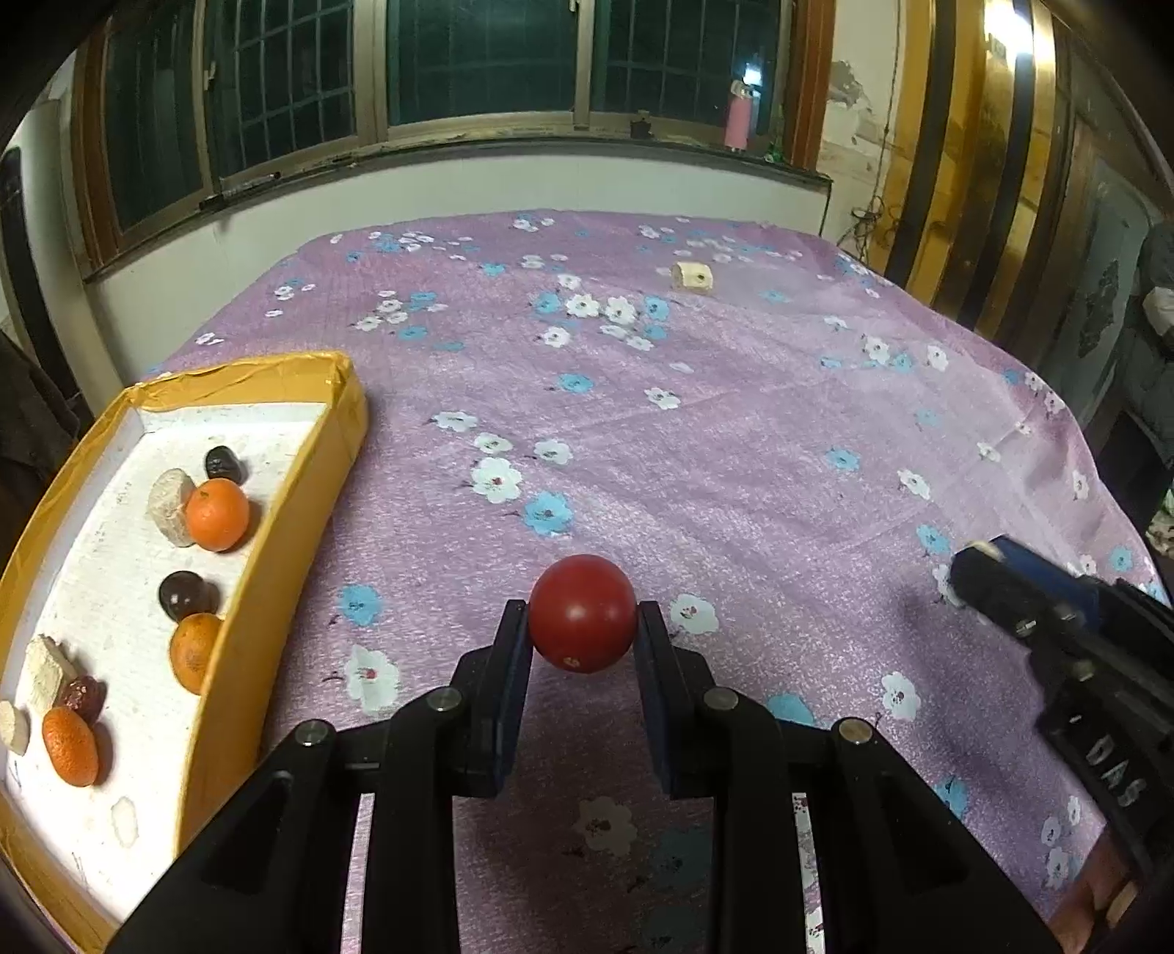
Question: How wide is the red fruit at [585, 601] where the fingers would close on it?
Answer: It's about 0.025 m across.

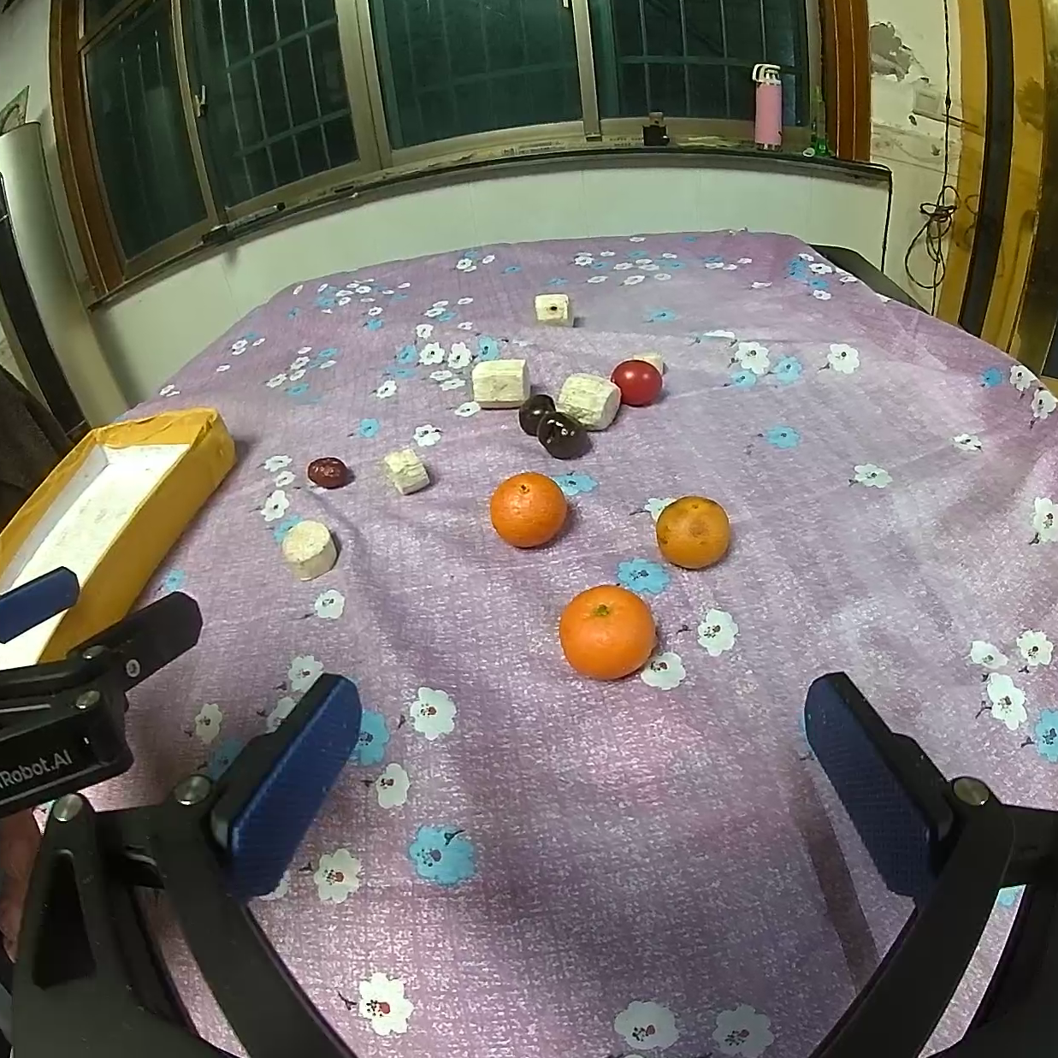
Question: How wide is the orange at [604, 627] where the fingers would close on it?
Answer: It's about 0.032 m across.

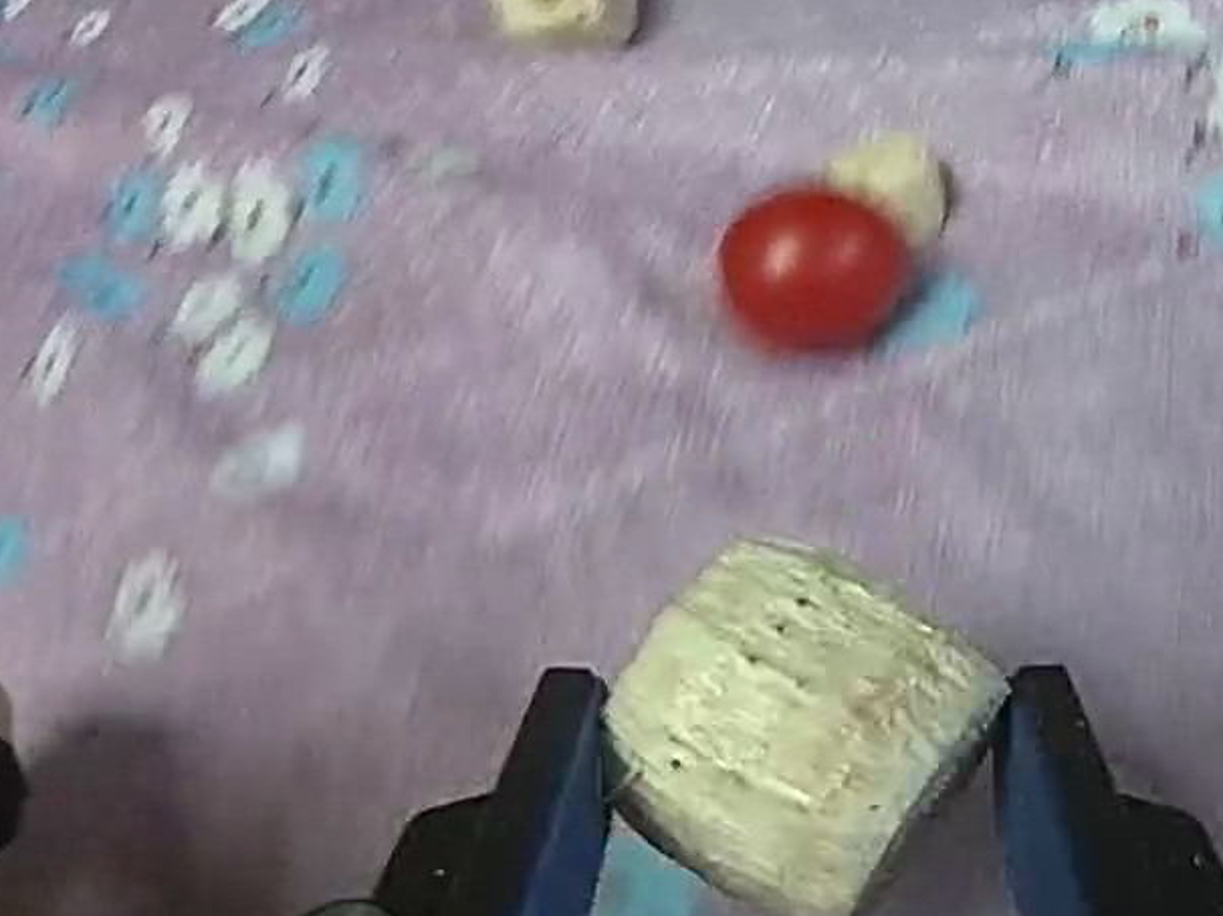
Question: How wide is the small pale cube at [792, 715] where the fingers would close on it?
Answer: It's about 0.029 m across.

